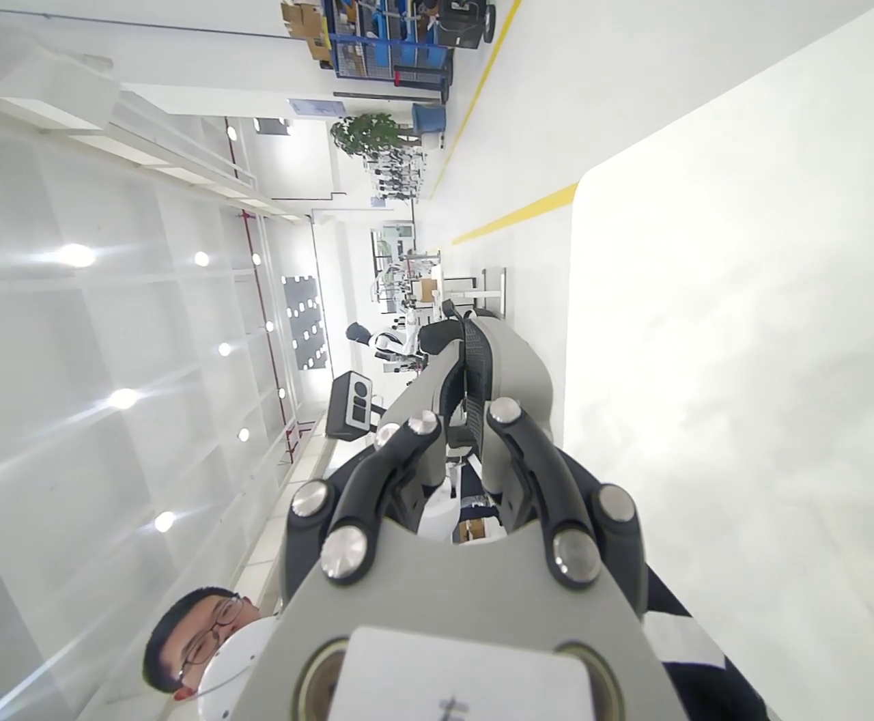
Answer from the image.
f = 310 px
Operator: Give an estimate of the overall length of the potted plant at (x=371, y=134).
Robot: 3.5 ft.
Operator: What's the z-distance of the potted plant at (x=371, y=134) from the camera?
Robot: 15.8 ft.
